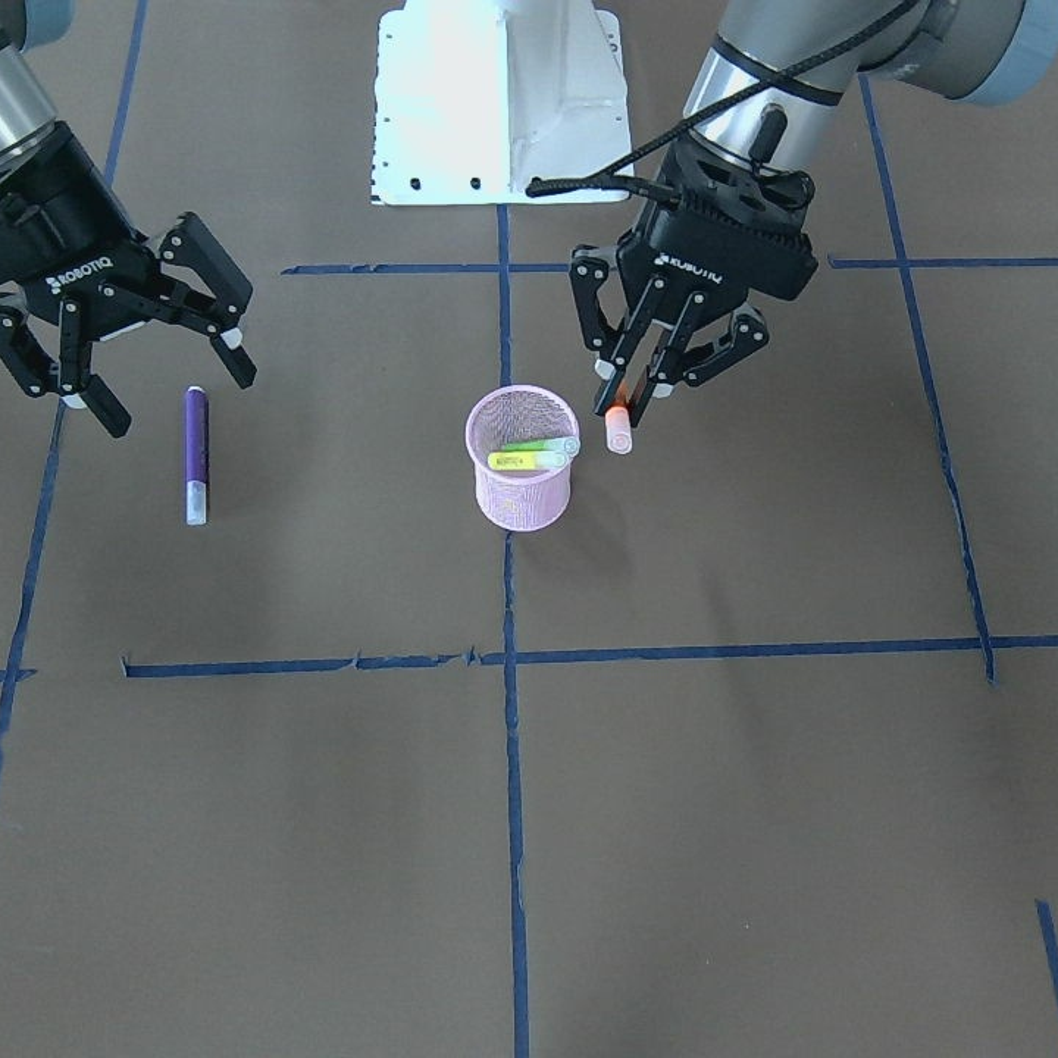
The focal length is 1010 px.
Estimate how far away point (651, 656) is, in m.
0.840
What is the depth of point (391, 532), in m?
0.878
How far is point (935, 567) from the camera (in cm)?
88.5
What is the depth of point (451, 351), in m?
0.956
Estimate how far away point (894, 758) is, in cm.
81.3
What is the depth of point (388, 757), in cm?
80.3
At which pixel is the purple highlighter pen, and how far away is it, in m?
(197, 435), 0.896 m
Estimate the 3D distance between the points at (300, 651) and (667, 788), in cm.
31.6
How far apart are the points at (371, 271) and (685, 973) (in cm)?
68.5
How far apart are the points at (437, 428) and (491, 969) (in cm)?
45.6
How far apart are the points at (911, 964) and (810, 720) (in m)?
0.192
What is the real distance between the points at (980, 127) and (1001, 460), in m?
0.421
